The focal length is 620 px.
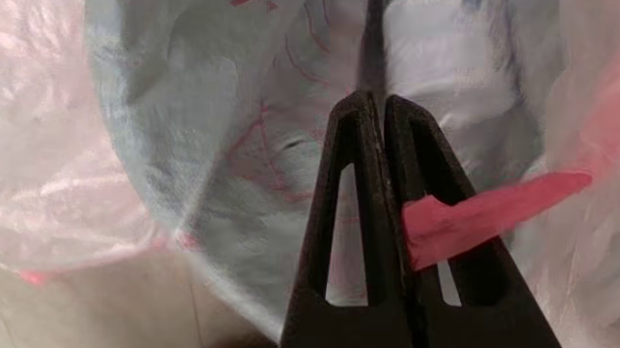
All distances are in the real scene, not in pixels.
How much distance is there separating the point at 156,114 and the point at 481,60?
0.530ft

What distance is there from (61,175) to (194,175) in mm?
355

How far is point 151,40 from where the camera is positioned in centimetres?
19.5

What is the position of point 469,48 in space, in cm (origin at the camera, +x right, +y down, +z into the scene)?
(7.6, -6.0, 29.0)

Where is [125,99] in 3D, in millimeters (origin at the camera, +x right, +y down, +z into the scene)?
(-58, -24, 197)

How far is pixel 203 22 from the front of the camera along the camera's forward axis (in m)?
0.207

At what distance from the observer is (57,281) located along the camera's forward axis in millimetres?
801

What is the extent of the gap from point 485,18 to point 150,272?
0.553 meters

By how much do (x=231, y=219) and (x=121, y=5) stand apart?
85 millimetres

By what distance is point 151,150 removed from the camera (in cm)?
20.9

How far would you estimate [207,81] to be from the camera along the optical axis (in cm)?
21.4

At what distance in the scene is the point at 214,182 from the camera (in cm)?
22.3

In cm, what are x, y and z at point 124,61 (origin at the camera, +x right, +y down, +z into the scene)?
(-5.6, -3.5, 19.0)

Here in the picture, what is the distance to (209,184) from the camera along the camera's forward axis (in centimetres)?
22.2

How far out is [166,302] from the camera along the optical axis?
0.760 m

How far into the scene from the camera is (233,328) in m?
0.755

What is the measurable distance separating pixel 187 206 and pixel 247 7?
0.240 ft
